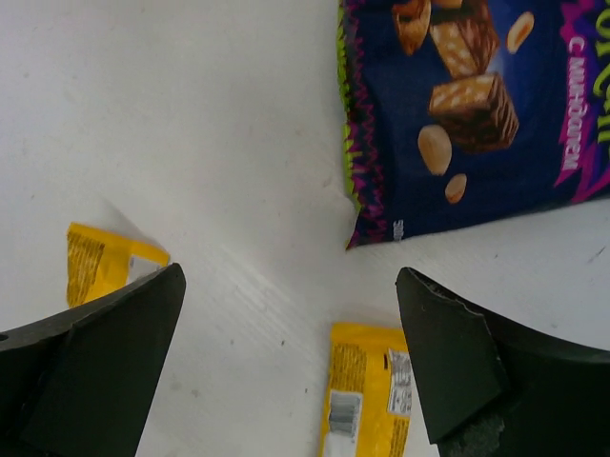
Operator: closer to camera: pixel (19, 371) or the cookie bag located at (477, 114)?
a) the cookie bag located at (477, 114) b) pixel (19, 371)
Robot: b
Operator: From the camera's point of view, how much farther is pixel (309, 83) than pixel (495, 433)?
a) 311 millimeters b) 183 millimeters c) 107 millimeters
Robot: b
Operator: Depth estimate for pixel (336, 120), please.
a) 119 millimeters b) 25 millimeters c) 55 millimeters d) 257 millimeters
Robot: d
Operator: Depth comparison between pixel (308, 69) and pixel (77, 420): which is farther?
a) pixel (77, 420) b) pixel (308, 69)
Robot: b
